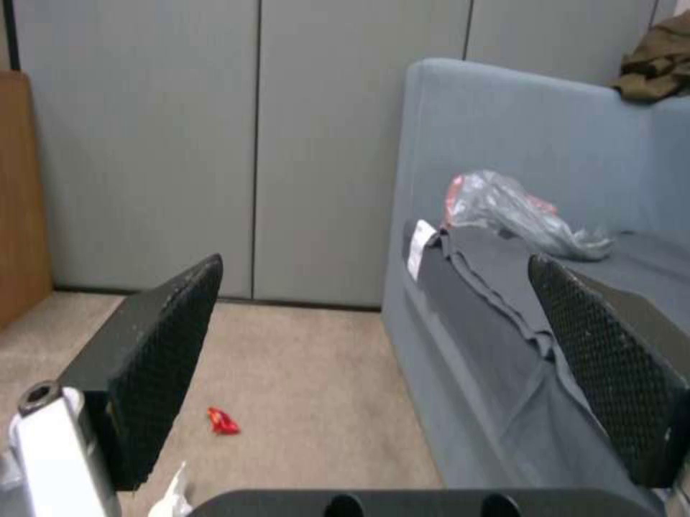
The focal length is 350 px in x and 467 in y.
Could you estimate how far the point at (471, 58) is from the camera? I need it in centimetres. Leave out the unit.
100.6

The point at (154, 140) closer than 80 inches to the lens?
yes

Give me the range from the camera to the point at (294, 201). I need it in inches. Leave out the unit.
41.9

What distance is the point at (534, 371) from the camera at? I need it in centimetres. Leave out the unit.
35.9

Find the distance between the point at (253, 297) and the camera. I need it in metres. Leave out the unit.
1.132

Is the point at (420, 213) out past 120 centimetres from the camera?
no

